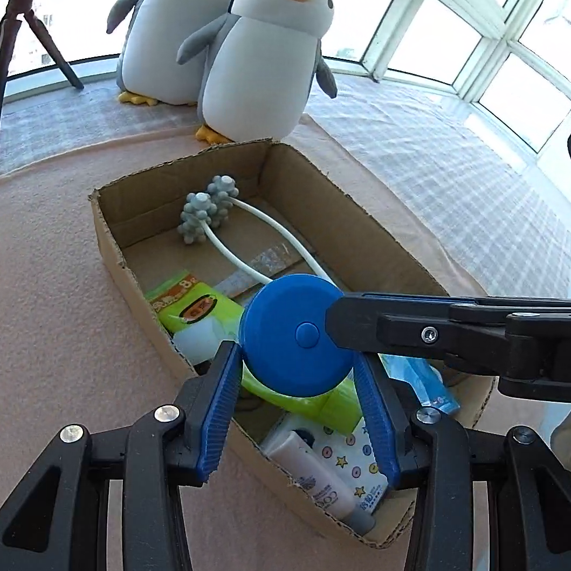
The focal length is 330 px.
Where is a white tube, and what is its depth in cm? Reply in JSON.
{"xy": [323, 483], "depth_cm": 13.3}
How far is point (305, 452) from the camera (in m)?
0.140
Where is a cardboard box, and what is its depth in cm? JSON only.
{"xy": [110, 246], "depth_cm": 16.2}
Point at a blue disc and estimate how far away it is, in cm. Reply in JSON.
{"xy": [296, 335], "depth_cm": 11.9}
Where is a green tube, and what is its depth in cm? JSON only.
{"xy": [199, 308], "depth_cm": 19.9}
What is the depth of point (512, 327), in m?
0.061
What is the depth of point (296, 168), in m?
0.276
